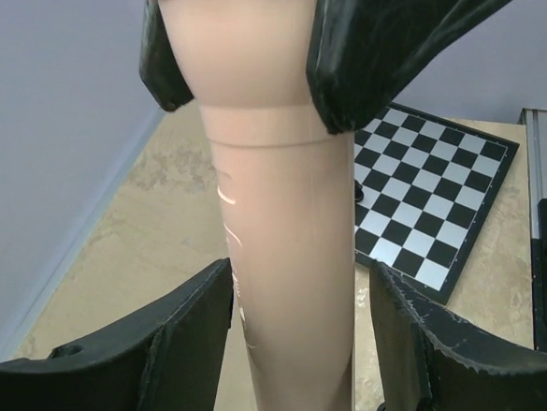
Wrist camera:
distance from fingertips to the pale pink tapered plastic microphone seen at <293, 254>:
5.7 cm.
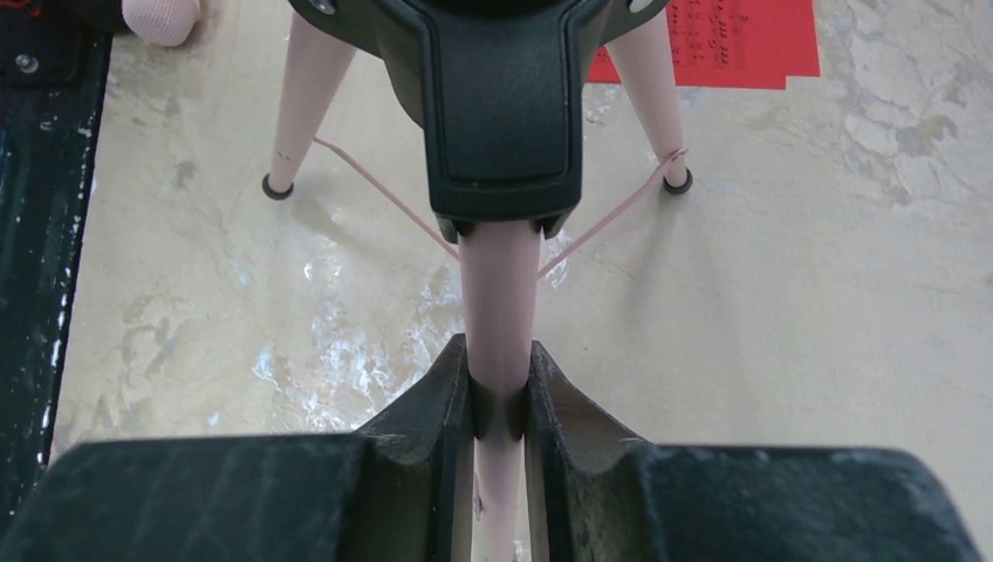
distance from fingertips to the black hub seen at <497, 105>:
8.9 cm.
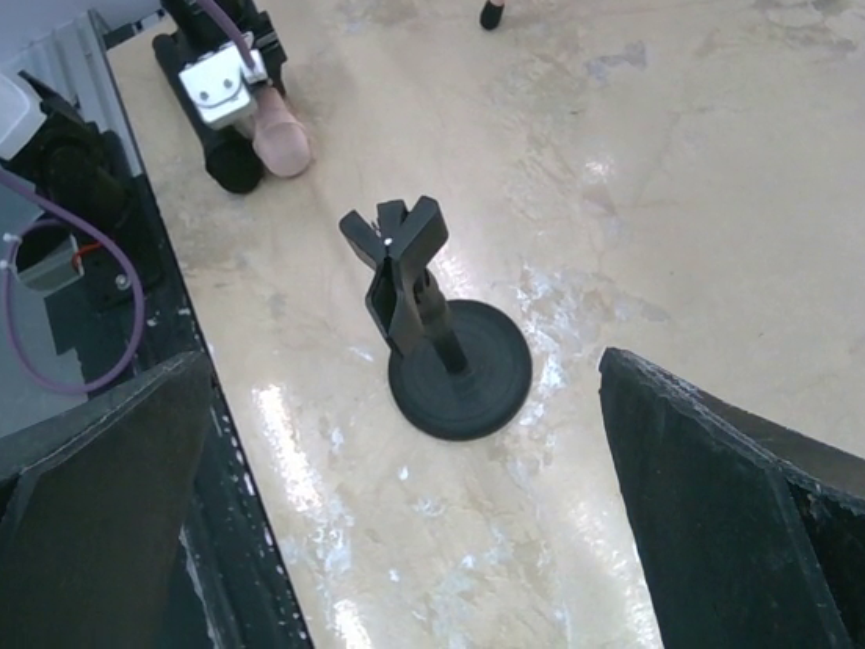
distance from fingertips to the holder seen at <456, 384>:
37.4 cm.
